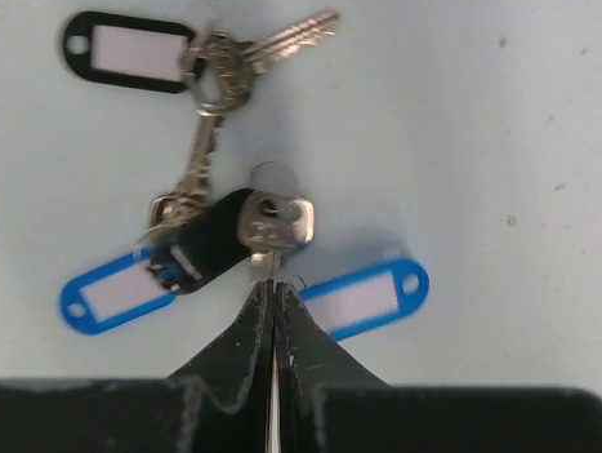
What's the depth to the spot at pixel (517, 254) (mm)? Leave out the unit.
=> 181
Calculate the distance from the spot at pixel (261, 199) to the spot at pixel (594, 5). Report lengths in mm. Leave out the unit.
=> 125
Guess how far the spot at pixel (9, 57) is from the lens. Report lengths in mm. Leave out the unit.
=> 168
How far off is the spot at pixel (161, 314) from whoever took this picture (mm)? Leave out the unit.
=> 184
If I'm looking through this camera, how far away is the spot at pixel (594, 5) (mm)? Leave out the unit.
=> 167
depth from camera for the spot at pixel (415, 209)
Report lengths in mm. Leave out the unit.
=> 178
In this picture, how far from the camera is the spot at pixel (348, 107) (mm)? Leave out the unit.
=> 172
